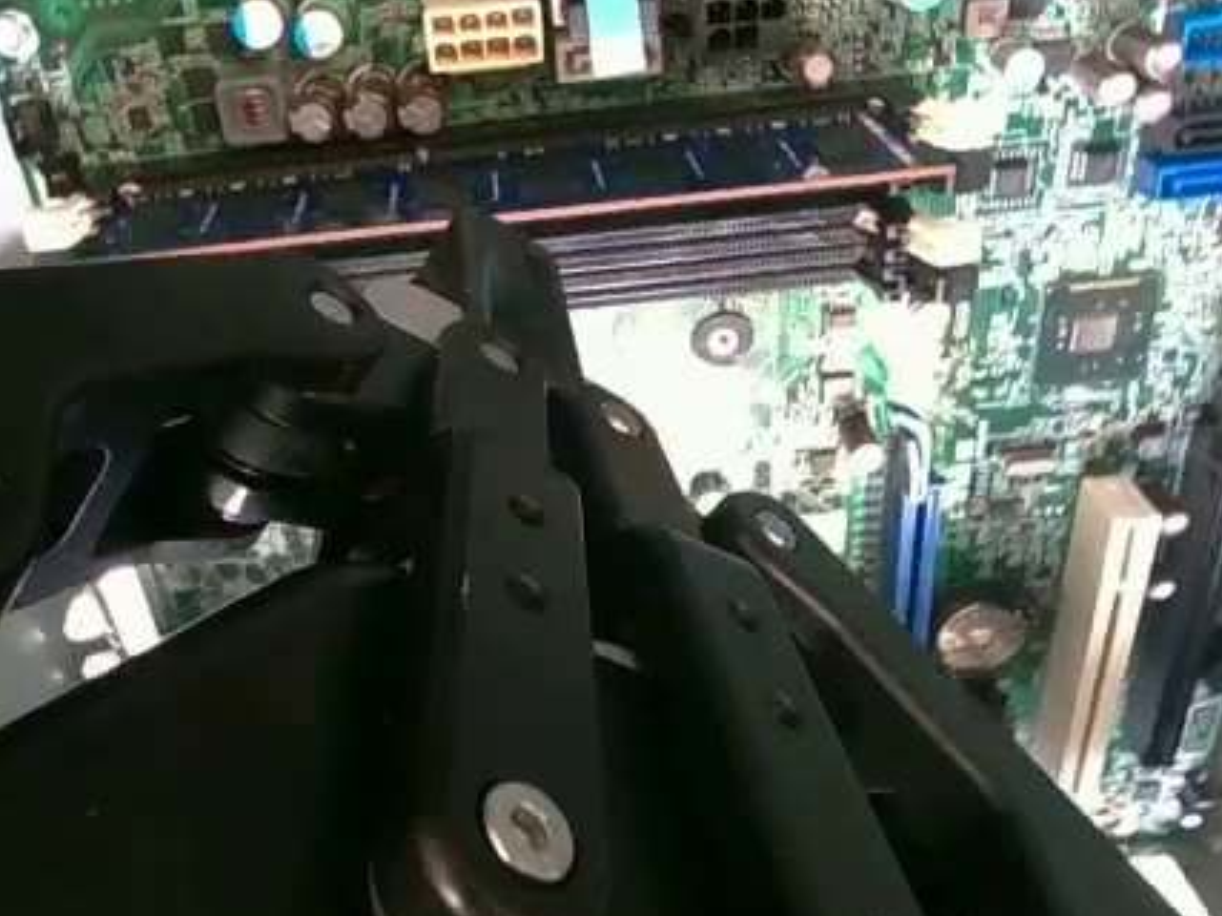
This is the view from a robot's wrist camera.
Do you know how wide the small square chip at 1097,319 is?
2.1 cm.
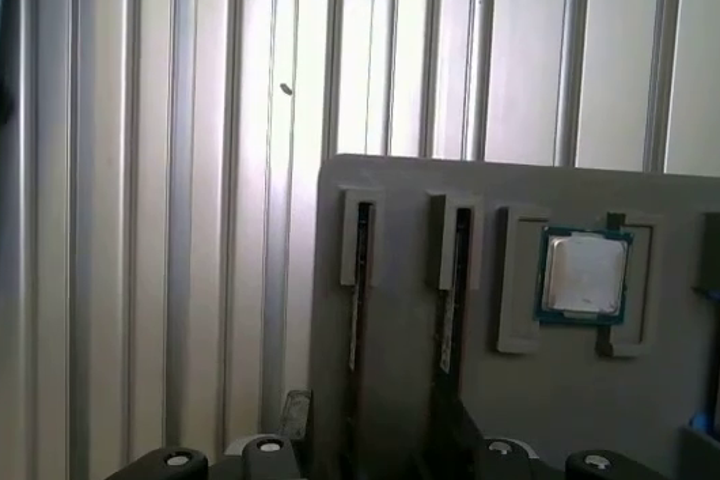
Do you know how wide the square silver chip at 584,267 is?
3.2 cm.
